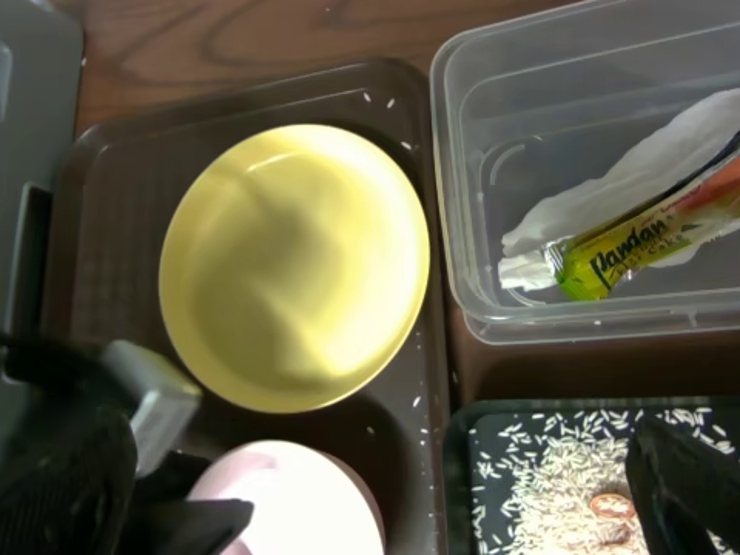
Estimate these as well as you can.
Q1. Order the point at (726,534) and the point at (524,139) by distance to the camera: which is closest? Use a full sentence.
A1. The nearer to the camera, of the point at (726,534) and the point at (524,139), is the point at (726,534).

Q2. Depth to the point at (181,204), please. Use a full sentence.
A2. Looking through the camera, the point at (181,204) is about 344 mm away.

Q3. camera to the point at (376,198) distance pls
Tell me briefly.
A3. The depth of the point at (376,198) is 323 mm.

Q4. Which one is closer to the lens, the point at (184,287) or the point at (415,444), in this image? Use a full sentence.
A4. Between the point at (184,287) and the point at (415,444), the one closer to the camera is the point at (415,444).

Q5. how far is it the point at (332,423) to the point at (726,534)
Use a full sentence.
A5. The 3D distance between the point at (332,423) and the point at (726,534) comes to 255 mm.

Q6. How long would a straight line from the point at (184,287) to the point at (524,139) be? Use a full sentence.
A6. The point at (524,139) lies at a distance from the point at (184,287) of about 244 mm.

